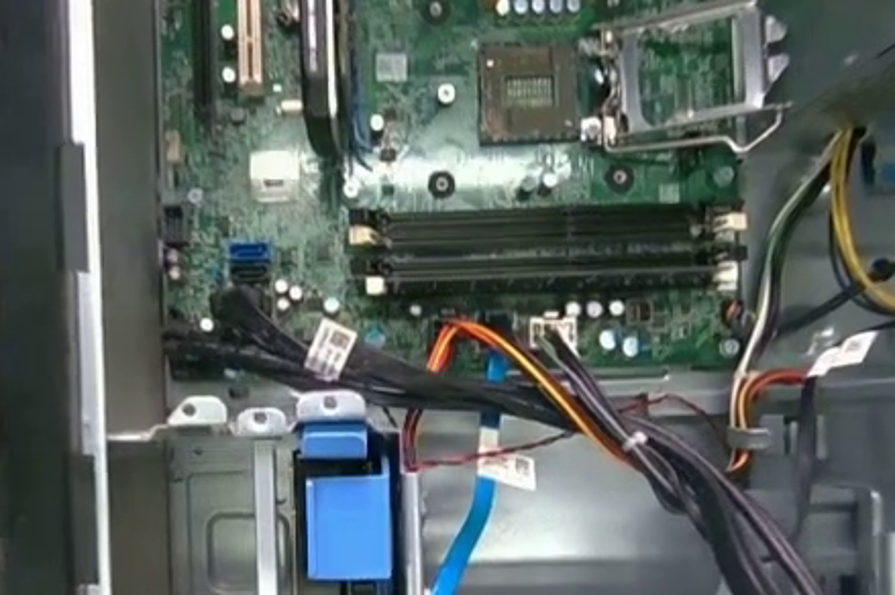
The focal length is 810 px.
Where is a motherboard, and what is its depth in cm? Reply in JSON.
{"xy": [392, 153], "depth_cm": 34.4}
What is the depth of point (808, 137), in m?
0.34
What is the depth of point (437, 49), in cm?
34.4
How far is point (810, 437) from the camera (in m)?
0.27
